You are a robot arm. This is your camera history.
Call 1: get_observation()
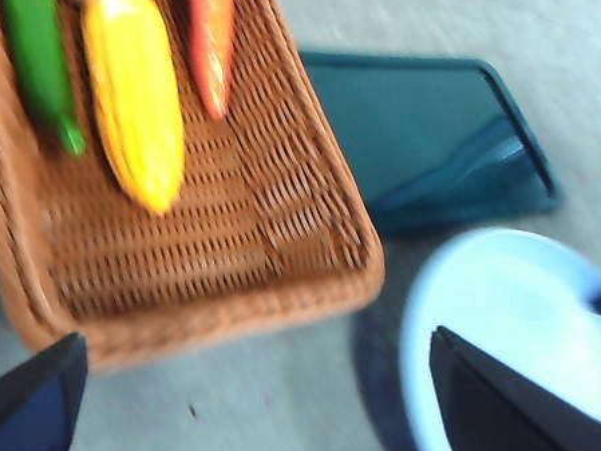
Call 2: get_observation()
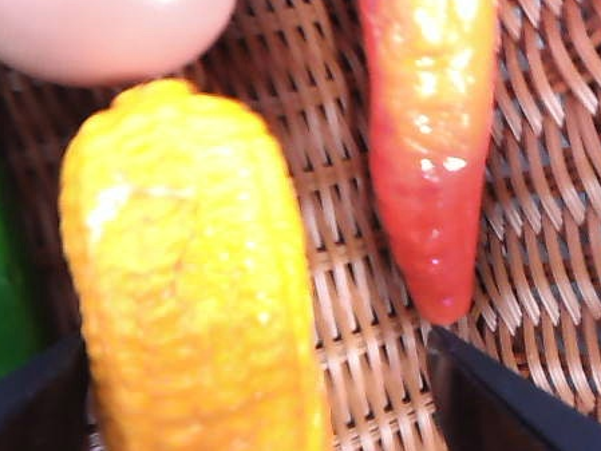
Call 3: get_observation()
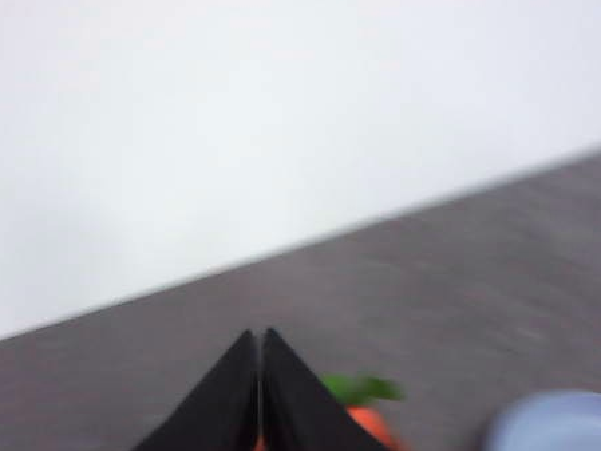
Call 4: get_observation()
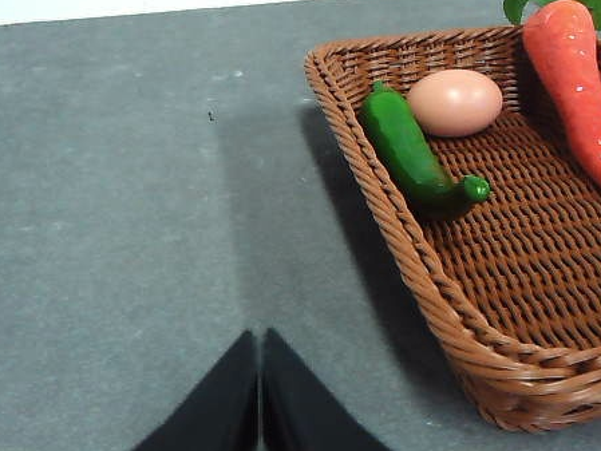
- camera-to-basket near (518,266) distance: 305 mm
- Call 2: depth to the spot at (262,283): 113 mm
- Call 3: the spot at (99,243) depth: 732 mm
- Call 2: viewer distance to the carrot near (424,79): 130 mm
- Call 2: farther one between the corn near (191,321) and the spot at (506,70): the spot at (506,70)
